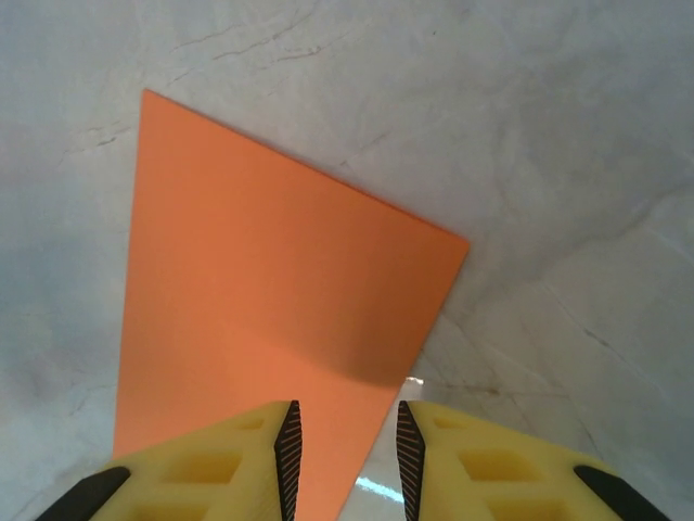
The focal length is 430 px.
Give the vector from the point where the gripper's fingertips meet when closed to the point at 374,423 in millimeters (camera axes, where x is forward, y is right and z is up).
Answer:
(15, 7, -6)

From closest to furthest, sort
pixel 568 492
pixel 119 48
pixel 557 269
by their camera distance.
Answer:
1. pixel 568 492
2. pixel 557 269
3. pixel 119 48

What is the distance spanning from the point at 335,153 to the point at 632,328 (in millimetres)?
66

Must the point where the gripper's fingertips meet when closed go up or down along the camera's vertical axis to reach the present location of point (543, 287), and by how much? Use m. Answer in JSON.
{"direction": "up", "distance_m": 0.030}

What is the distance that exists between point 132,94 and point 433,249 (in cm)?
9.3

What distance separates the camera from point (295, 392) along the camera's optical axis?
0.118 m

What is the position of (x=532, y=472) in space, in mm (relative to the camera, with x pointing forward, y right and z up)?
(62, 28, -31)

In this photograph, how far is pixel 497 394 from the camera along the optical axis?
0.090m

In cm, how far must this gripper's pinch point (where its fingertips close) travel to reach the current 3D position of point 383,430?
1.8

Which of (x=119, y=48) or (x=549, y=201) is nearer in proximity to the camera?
(x=549, y=201)

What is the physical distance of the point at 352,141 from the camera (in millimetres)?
90

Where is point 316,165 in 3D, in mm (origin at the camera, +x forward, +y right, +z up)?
(96, -6, 22)

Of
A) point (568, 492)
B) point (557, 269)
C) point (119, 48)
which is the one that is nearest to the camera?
point (568, 492)

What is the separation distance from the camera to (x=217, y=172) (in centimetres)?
11.0

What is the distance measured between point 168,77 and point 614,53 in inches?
3.88

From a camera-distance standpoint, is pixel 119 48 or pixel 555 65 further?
pixel 119 48

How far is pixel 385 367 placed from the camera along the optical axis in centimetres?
10.1

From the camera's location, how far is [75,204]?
0.144 meters

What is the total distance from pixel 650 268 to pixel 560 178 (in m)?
0.021

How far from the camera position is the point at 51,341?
0.587 feet

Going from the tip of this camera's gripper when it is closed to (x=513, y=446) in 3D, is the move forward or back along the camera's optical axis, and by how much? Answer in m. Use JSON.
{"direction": "back", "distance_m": 0.024}

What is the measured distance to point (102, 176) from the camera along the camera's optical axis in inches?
5.23

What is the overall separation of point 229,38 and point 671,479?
0.128m

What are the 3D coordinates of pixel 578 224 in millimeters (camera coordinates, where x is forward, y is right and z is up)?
(74, 41, 7)

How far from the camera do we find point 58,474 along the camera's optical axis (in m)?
0.214

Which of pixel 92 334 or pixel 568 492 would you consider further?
pixel 92 334

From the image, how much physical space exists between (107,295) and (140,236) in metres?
0.033
